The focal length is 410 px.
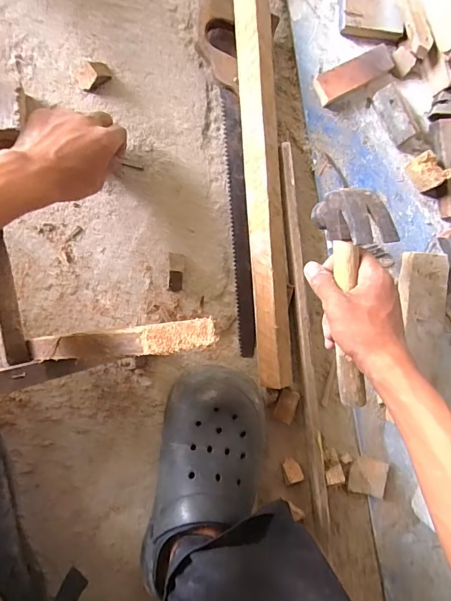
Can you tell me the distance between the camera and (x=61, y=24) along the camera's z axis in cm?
47.1

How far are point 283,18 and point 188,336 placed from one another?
432 millimetres

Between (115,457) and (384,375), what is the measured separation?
32.4 centimetres

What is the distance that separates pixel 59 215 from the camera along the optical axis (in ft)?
1.551

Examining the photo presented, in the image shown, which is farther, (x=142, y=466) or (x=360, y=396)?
(x=142, y=466)

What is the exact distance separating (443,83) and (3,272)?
550 millimetres

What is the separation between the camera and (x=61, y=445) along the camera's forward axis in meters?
0.477

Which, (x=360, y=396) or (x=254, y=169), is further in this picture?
(x=254, y=169)

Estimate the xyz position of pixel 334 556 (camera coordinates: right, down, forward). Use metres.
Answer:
(0.142, 0.336, 0.539)

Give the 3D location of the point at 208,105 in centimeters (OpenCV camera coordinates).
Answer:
(-2.1, -23.7, 49.9)

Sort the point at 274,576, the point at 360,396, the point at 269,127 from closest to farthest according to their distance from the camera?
1. the point at 274,576
2. the point at 360,396
3. the point at 269,127

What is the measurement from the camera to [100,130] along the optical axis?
397mm

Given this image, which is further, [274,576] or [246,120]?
[246,120]

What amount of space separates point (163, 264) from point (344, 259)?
0.695 ft

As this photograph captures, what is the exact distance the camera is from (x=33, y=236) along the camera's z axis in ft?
1.536

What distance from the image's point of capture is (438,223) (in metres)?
0.537

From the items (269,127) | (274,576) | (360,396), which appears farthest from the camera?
(269,127)

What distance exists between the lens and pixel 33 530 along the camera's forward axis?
471 millimetres

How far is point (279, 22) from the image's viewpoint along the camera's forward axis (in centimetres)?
50.9

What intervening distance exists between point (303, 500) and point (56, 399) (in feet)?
1.088

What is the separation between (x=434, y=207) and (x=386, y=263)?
97mm

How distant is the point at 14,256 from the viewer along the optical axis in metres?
0.464

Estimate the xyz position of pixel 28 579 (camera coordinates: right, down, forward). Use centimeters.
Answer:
(-20.9, 29.6, 43.7)
